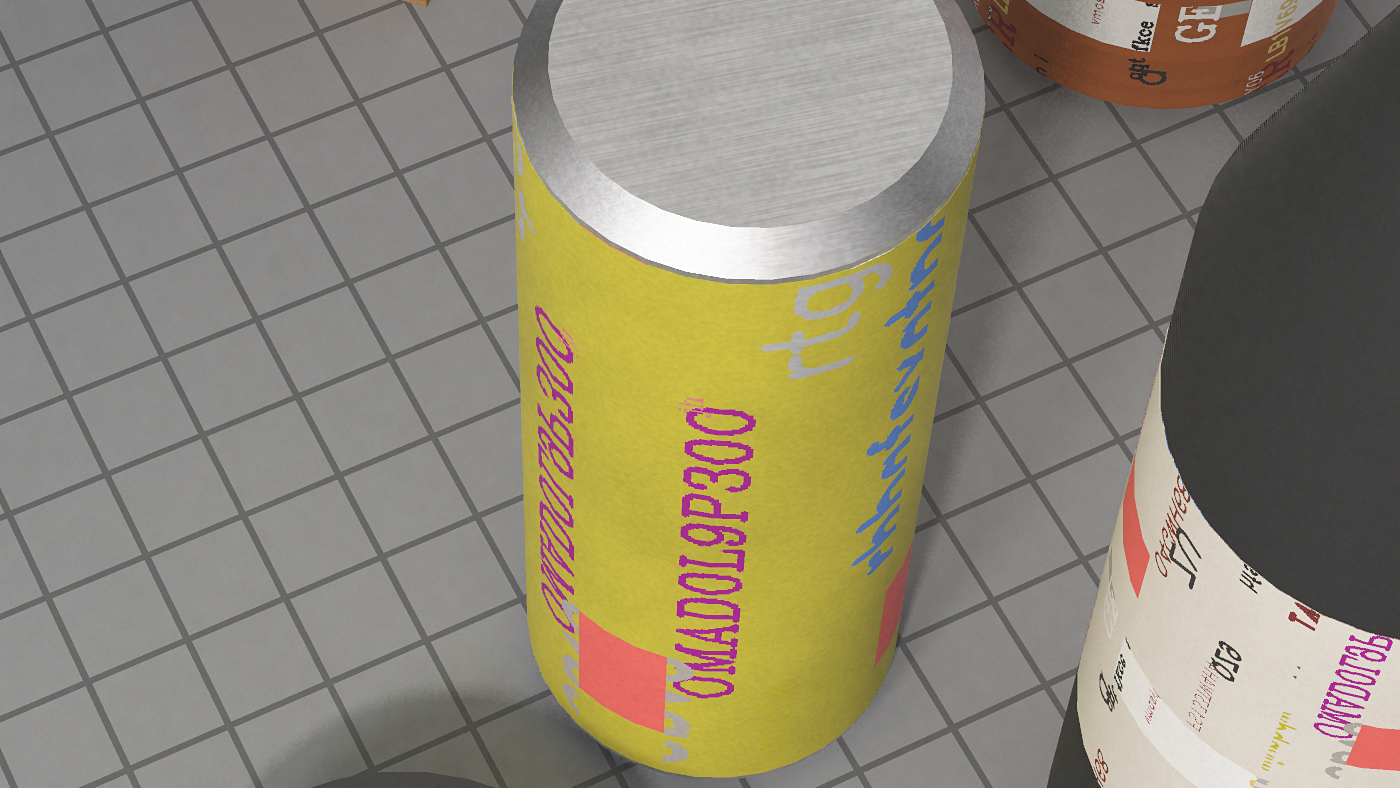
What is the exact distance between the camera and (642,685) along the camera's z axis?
1.505ft

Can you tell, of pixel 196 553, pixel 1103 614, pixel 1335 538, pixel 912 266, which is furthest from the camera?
pixel 196 553

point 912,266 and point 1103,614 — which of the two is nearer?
point 912,266

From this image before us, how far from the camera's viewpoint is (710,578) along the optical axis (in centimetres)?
42.9

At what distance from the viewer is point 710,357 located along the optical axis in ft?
1.26

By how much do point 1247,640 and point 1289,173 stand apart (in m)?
0.06

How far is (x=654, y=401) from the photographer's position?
397mm

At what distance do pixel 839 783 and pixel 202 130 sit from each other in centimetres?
14.8

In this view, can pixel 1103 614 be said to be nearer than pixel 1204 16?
Yes

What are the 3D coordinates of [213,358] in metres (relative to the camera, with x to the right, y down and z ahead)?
(-0.073, -0.005, 0.518)

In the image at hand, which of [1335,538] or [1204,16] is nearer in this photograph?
[1335,538]

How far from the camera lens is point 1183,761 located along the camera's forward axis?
41.3 centimetres

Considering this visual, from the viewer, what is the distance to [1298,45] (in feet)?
1.77

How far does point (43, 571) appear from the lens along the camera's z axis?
0.50 metres

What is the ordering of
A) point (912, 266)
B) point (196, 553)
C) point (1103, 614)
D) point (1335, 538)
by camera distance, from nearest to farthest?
1. point (1335, 538)
2. point (912, 266)
3. point (1103, 614)
4. point (196, 553)

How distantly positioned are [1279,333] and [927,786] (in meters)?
0.15

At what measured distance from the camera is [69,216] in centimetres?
53.0

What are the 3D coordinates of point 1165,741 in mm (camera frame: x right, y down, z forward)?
(56, 42, 414)

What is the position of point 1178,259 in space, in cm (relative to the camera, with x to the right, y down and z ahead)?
(7.4, -2.1, 53.2)

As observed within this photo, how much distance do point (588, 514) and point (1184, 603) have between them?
0.08 m

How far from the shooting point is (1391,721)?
1.258ft

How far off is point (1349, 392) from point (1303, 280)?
0.01m

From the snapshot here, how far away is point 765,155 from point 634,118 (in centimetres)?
1.5
